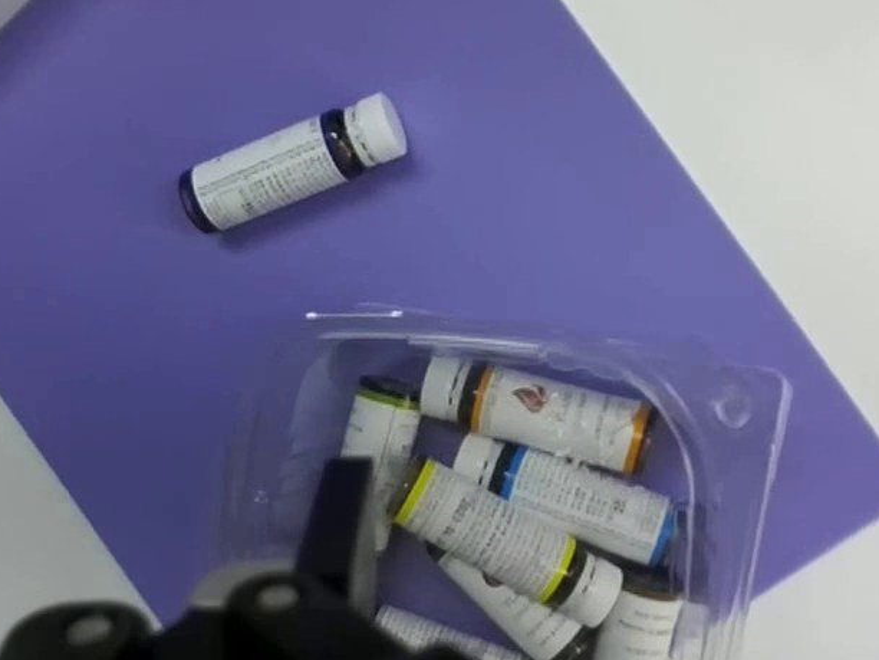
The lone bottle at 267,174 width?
2.4 cm

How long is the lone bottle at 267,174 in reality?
8.0 cm

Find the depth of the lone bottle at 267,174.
35.4 cm

